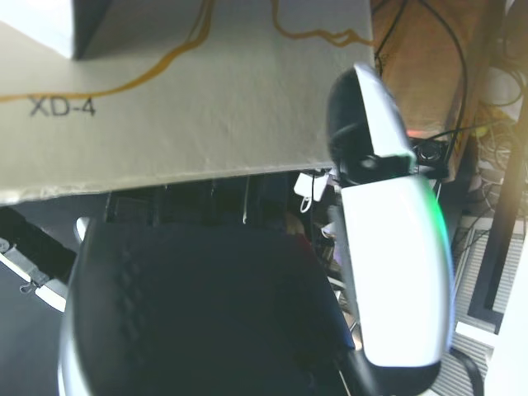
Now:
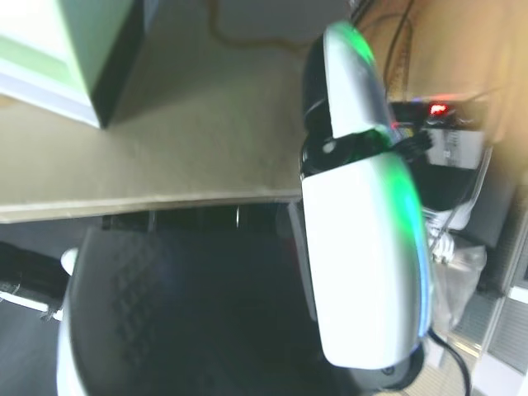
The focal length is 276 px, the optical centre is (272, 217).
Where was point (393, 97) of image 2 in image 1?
hidden
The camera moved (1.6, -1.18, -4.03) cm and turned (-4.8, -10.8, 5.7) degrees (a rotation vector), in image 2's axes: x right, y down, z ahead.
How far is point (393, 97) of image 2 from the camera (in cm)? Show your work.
In image 1: hidden, so can't triangulate
Depth ≈ 51.3 cm
